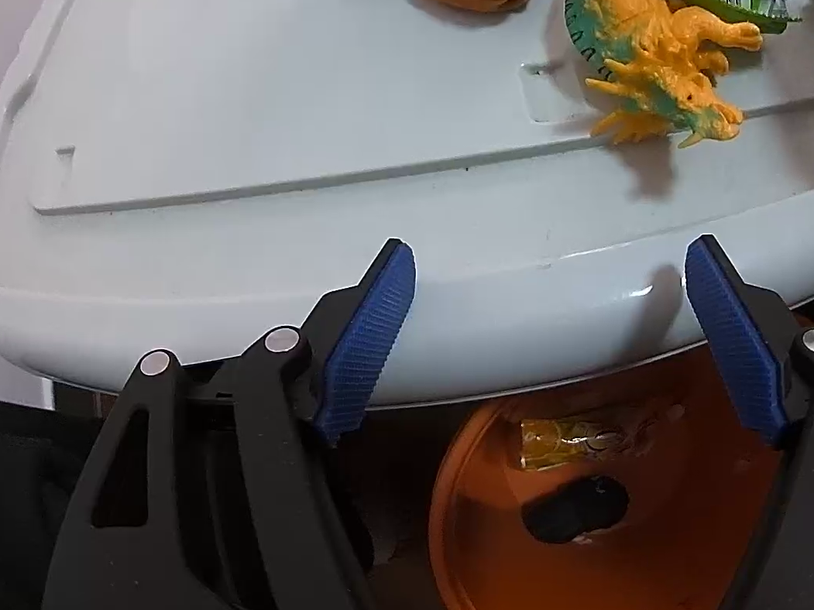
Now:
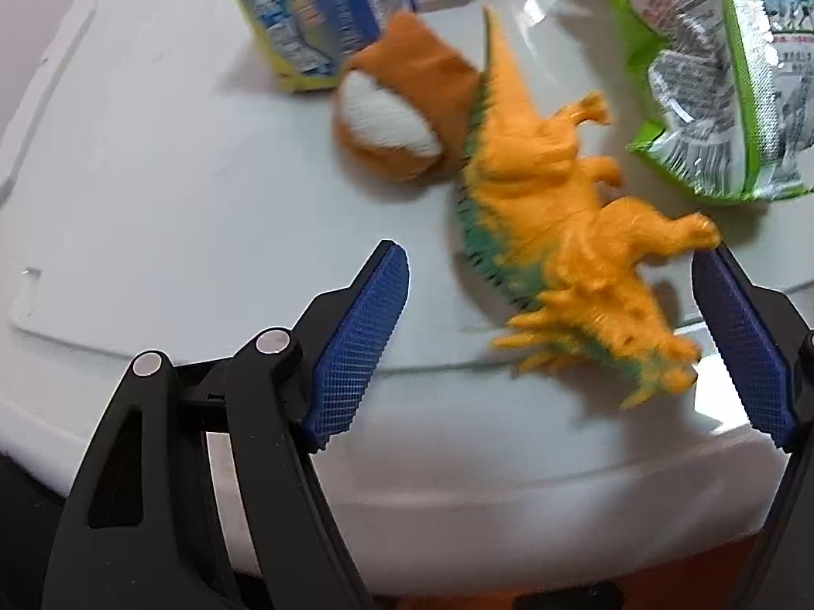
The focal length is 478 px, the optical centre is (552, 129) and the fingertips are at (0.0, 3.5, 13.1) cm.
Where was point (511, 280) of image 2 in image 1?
[604, 50]
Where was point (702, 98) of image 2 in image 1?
out of view
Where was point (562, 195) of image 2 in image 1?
out of view
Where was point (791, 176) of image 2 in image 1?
[782, 12]
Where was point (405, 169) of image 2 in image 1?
out of view
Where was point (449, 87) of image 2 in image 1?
out of view
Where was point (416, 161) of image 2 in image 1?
out of view
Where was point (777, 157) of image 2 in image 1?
out of view
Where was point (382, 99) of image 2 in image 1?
out of view
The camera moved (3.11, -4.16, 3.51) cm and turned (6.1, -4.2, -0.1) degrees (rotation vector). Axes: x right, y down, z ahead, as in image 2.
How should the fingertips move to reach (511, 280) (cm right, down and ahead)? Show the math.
Same point in image 1: (604, 50)
Lens distortion: small
Without the rotation = (604, 50) rotated by (-6.1, 4.2, 0.1) degrees = (639, 101)
Disparity in y = 101 - 280 = -179 px
Pixels from centre = 101 - 129 = -28 px
Depth = (focal length × move down - pixels from centre × move ahead) / disparity = (478 × (-4.16) - (-28) × 3.51) / (-179) = (-1988.48 - (-98.28)) / (-179) = -1890.2 / (-179) = 10.6 cm
Right of the camera ≈ -0.9 cm
Down from the camera ≈ 3.5 cm
Offset = (right, down, depth) - fingertips = (-0.9, 3.5, 10.6) - (0.0, 3.5, 13.1) = (-0.9, 0.0, -2.5) cm
Between the fingers? yes
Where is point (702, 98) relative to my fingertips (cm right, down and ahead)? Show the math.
Same point in image 1: out of view, so can't triangulate
Depth by eye ≈ 12.9 cm
Right of the camera ≈ 4.2 cm
Down from the camera ≈ -0.9 cm
Offset = (right, down, depth) - fingertips = (4.2, -0.9, 12.9) - (0.0, 3.5, 13.1) = (4.2, -4.4, -0.2) cm
Between the fingers? no
